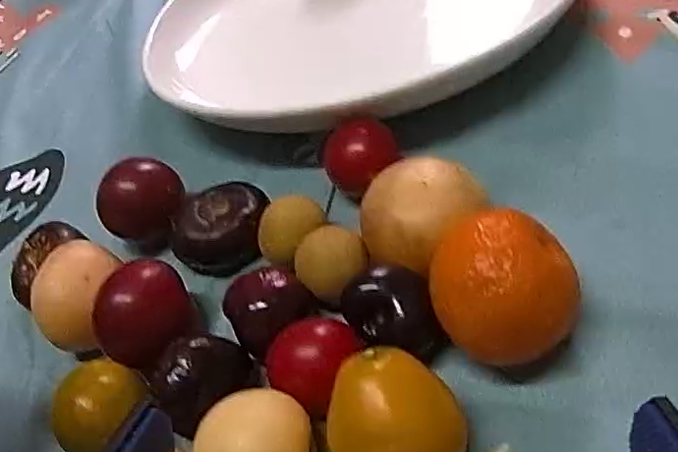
1. Filling the blank in 'the small orange fruit at (x=503, y=284) is to the ___ of the dark cherry-like fruit at (x=219, y=222)', which word makes it false, right or left?
A. left
B. right
A. left
2. If a spotlight sweeping sideways lit the small orange fruit at (x=503, y=284) first and then the dark cherry-like fruit at (x=219, y=222), which way was it moving, right or left?
A. left
B. right
A. left
